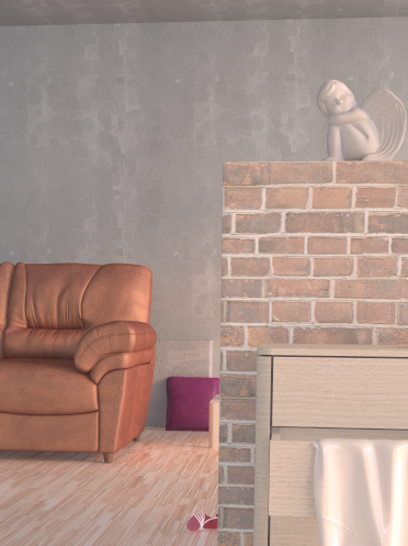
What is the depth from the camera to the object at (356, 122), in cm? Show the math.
Opposite edges: (319, 108), (405, 108)
Real span parallel to the image plane ≈ 21.7 cm
Apparent span = 405 - 319 = 86 px
Focal length ≈ 970 px
Depth = focal length × real span / apparent span = 970 × 21.7 / 86 = 244.8 cm
